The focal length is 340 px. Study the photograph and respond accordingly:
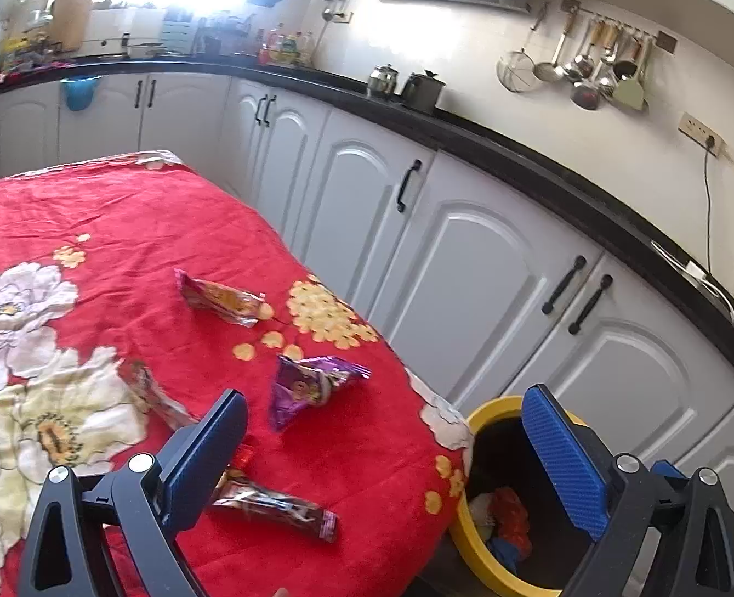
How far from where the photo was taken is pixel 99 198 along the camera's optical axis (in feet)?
1.13

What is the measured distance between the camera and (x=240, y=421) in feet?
0.34

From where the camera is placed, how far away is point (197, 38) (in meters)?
1.33

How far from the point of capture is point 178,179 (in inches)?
17.84

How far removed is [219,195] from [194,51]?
70.59 inches

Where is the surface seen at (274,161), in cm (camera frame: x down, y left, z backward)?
(-49.8, 33.8, -112.6)

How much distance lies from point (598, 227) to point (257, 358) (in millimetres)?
531

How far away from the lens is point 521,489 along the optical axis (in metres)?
0.43

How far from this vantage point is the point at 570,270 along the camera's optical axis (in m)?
0.50

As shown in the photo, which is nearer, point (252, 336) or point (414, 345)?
point (252, 336)

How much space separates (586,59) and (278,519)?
1.33 m

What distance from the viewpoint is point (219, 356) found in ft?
0.80

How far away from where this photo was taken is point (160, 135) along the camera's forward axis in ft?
3.99

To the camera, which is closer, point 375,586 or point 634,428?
point 375,586

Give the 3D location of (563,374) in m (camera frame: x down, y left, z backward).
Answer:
(0.146, -0.375, -0.557)

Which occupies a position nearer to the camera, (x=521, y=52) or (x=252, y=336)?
(x=252, y=336)

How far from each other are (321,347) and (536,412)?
0.670 feet

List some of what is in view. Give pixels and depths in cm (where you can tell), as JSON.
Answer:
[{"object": "silvery strip", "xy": [156, 396], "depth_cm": 17.1}, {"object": "black counter", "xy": [545, 171]}]
